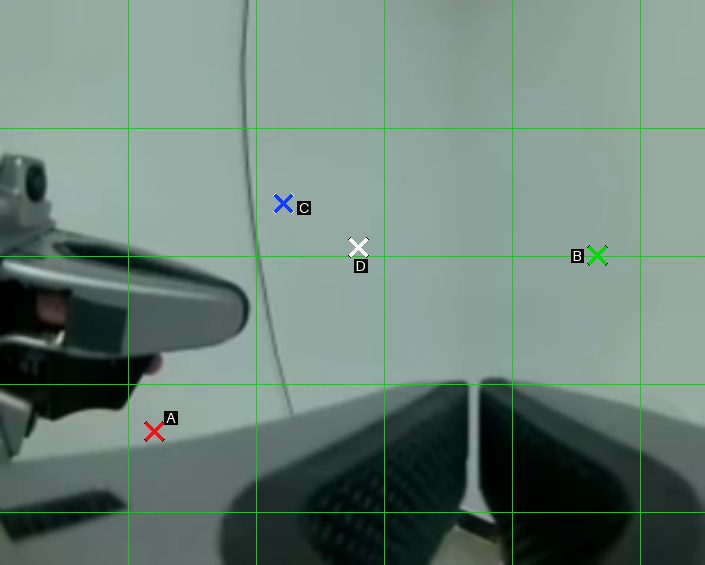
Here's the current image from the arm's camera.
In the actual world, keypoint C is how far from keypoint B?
They're about 82.0 cm apart.
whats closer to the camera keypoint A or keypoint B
Keypoint A is nearer the lens.
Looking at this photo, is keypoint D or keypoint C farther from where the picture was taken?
Keypoint D lies farther out.
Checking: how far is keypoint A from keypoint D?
The distance is about 60.5 cm.
